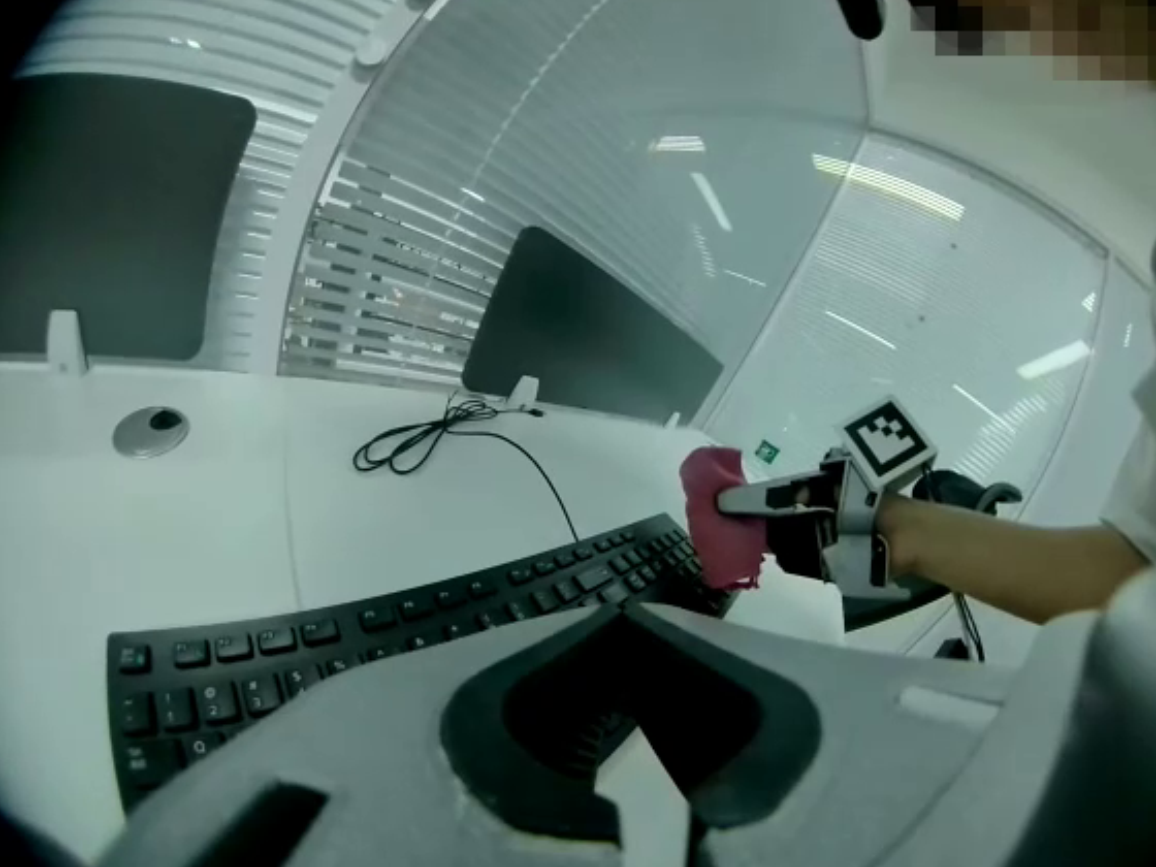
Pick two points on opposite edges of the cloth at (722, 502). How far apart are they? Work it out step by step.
Real size ~ 14.7 cm
Endpoints: (713, 447), (737, 590)
Apparent size = sqrt((737 - 713)**2 + (590 - 447)**2) = 145 px
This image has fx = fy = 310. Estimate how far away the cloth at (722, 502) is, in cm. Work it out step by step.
Depth = focal length * real size / apparent size = 310 * 14.7 / 145 = 31.4 cm
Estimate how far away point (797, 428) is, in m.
1.041
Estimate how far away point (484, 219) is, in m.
0.317
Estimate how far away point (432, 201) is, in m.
0.264
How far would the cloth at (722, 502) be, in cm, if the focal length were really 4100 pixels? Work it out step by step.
Depth = focal length * real size / apparent size = 4100 * 14.7 / 145 = 415.7 cm
